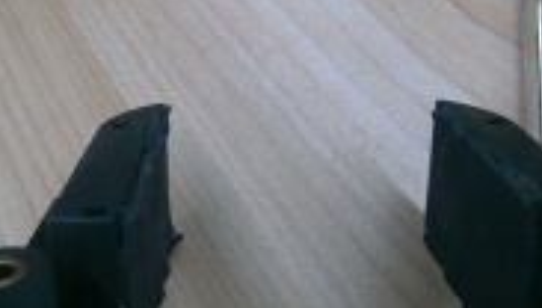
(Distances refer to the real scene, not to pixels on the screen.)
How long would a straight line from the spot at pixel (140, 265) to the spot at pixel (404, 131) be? 6.4 cm.
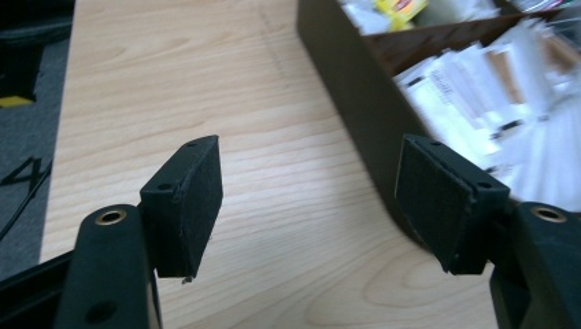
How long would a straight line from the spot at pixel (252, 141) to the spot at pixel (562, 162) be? 15.7 cm.
